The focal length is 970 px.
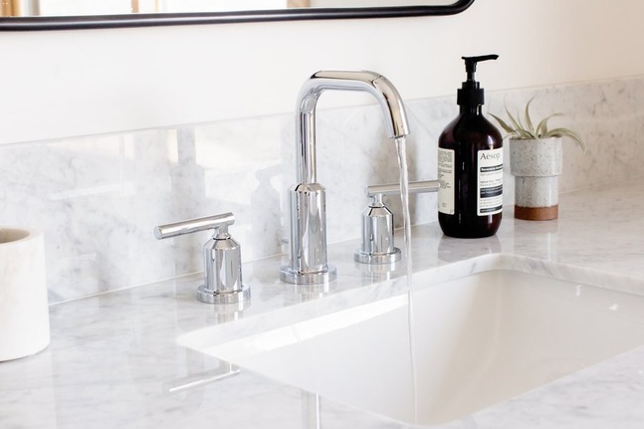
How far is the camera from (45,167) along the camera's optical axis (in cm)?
102

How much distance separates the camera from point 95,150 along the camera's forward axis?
3.46ft

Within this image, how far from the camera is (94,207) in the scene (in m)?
1.06

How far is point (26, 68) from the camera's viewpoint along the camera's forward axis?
1.01 meters

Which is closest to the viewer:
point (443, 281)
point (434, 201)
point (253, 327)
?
point (253, 327)

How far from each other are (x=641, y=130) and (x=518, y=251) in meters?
0.63

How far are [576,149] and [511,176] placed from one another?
0.16m

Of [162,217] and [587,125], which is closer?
[162,217]

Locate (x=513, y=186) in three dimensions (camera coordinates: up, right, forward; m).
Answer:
(0.04, 0.30, 1.53)

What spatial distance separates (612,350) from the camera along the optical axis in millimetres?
1110

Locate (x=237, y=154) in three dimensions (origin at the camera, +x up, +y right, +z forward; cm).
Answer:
(7, -10, 117)

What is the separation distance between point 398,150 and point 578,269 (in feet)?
0.96

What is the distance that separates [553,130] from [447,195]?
22 cm

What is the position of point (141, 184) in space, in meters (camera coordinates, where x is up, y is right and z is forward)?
(0.03, -0.20, 1.10)

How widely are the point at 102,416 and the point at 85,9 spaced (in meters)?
0.47

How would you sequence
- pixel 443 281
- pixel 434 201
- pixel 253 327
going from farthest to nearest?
pixel 434 201 → pixel 443 281 → pixel 253 327

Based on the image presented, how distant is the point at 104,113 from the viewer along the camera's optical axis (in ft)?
3.51

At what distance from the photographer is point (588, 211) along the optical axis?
146 cm

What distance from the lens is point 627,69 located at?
1.73 metres

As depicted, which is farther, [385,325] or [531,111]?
[531,111]

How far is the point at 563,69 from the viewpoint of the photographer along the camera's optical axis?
161cm

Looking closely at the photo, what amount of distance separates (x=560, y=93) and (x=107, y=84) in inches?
32.1

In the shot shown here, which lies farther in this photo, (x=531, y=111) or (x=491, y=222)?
(x=531, y=111)
